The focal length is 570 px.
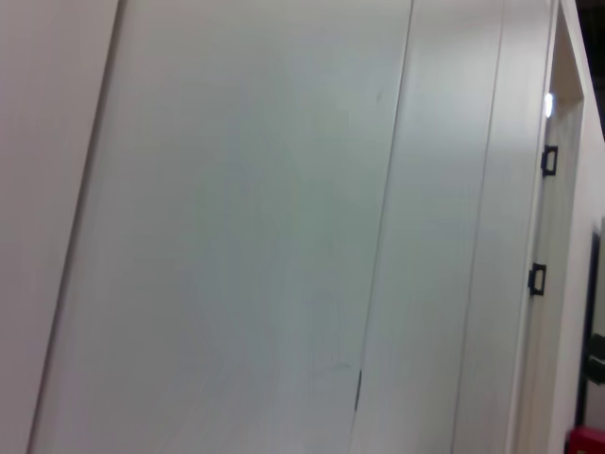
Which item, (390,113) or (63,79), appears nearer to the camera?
(63,79)

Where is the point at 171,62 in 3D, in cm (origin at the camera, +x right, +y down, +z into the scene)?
(-6.9, -9.2, 32.0)

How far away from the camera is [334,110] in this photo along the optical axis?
0.448 meters

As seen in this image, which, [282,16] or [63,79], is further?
[282,16]

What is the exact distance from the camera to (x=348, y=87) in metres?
0.461

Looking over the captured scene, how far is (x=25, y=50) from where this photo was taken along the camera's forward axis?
0.256m

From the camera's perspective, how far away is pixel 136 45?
0.988ft

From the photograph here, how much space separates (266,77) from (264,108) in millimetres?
20

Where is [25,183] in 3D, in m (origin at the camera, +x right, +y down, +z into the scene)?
(-0.123, -0.021, 0.265)

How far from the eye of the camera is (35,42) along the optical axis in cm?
25.9

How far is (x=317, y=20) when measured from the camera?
1.383 ft

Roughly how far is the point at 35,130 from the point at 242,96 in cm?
13.6

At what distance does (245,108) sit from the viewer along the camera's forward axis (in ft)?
1.212

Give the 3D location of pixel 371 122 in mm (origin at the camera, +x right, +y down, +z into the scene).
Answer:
(64, -92, 494)

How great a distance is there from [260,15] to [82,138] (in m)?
0.152

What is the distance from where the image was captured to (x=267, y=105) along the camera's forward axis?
0.386 m

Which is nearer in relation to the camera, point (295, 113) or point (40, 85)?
point (40, 85)

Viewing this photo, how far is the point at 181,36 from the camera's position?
1.062ft

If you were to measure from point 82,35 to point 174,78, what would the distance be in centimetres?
5.7

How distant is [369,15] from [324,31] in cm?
6.6
